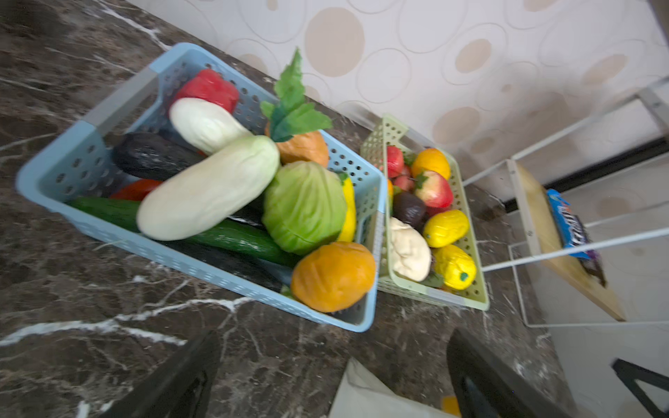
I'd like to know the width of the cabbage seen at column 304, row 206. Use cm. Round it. about 9 centimeters
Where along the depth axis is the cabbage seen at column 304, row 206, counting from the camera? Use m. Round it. about 0.22 meters
